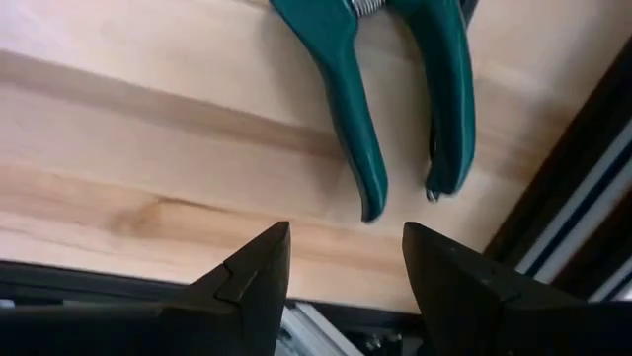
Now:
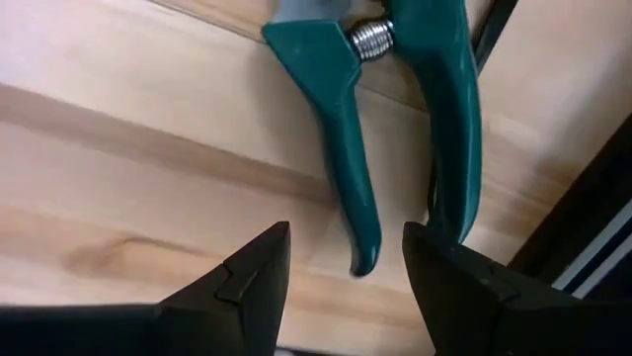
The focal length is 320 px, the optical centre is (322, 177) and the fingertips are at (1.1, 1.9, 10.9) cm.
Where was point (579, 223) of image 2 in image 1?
[575, 163]
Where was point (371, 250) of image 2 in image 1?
[379, 198]
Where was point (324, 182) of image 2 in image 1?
[333, 136]
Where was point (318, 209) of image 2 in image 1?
[330, 162]
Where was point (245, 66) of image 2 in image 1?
[255, 31]
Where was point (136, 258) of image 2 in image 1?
[170, 218]
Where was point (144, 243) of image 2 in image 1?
[176, 204]
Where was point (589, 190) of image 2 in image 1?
[583, 130]
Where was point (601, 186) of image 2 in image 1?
[594, 125]
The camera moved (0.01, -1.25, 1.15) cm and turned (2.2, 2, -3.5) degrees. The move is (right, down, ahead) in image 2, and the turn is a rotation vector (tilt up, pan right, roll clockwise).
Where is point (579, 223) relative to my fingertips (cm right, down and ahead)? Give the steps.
Same point in image 1: (575, 163)
Lens distortion: small
Corrected for the turn = (575, 163) rotated by (-2.2, -2, 3.5) degrees = (557, 190)
Shift in y = 190 - 223 = -33 px
Pixels from centre = 190 - 177 = 13 px
Depth = (focal length · move down - pixels from centre · move ahead) / shift = (320 · (-1.25) - 13 · 1.15) / (-33) = (-400 - 14.95) / (-33) = -414.95 / (-33) = 12.6 cm
Right of the camera ≈ 10.3 cm
Down from the camera ≈ 1.9 cm
Offset = (right, down, depth) - fingertips = (10.3, 1.9, 12.6) - (1.1, 1.9, 10.9) = (9.2, 0.0, 1.7) cm
Is that point where the fingertips would close? no
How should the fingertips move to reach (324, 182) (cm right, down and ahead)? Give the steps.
Same point in image 1: (333, 136)
Lens distortion: small
Corrected for the turn = (333, 136) rotated by (-2.2, -2, 3.5) degrees = (324, 149)
Shift in y = 149 - 182 = -33 px
Pixels from centre = 149 - 177 = -28 px
Depth = (focal length · move down - pixels from centre · move ahead) / shift = (320 · (-1.25) - (-28) · 1.15) / (-33) = (-400 - (-32.2)) / (-33) = -367.8 / (-33) = 11.1 cm
Right of the camera = (x - centre x) · depth / focal length = (324 - 322) · 11.1 / 320 = 0.1 cm
Down from the camera = (y - centre y) · depth / focal length = (182 - 177) · 11.1 / 320 = 0.2 cm
Offset = (right, down, depth) - fingertips = (0.1, 0.2, 11.1) - (1.1, 1.9, 10.9) = (-1.0, -1.7, 0.2) cm
Is that point where the fingertips would close? maybe
